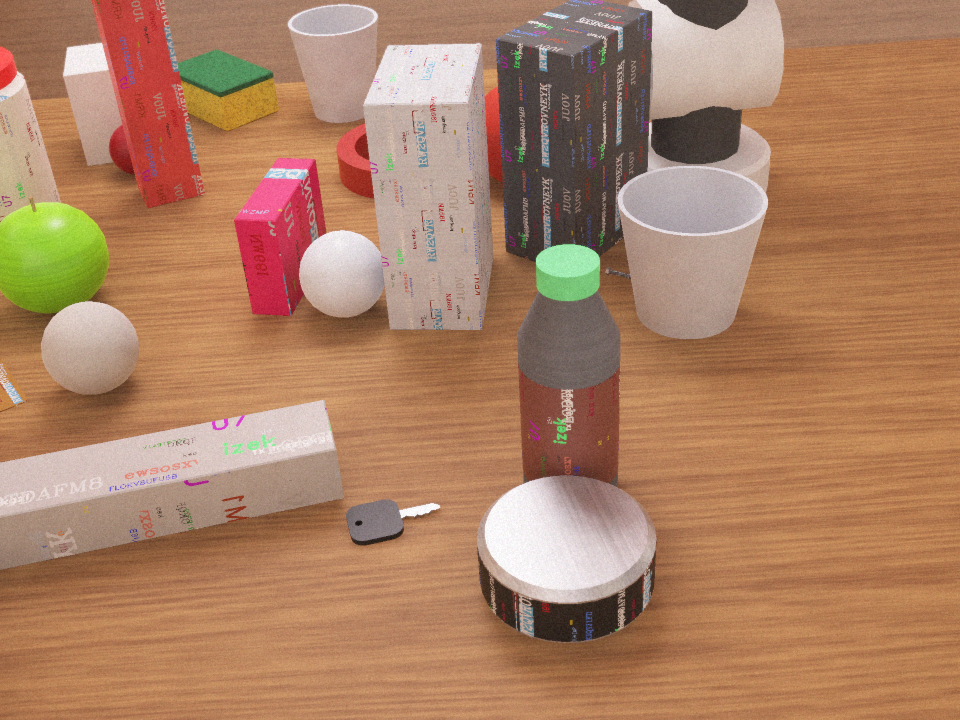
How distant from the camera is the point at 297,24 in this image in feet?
3.35

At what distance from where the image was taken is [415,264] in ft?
2.40

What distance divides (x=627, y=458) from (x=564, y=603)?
0.467ft

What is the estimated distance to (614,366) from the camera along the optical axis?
1.861ft

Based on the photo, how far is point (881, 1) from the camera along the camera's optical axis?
3049mm

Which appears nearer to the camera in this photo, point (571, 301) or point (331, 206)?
point (571, 301)

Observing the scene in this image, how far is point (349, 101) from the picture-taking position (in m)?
1.02

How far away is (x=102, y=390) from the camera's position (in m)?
0.70

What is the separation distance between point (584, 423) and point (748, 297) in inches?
9.60

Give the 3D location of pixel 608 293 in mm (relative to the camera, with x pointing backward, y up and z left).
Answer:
(-783, 45, -86)

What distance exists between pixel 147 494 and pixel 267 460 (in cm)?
6.3

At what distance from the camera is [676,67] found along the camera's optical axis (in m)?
0.80

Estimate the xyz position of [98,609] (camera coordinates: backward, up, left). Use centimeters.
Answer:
(-57.5, -12.3, 18.8)

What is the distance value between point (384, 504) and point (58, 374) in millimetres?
222

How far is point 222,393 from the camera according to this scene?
715mm

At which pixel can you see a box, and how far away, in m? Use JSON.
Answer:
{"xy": [279, 234], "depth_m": 0.748}

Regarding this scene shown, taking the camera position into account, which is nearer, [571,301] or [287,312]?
[571,301]

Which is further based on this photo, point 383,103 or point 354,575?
point 383,103

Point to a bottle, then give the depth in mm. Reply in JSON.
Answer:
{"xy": [569, 371], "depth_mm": 555}
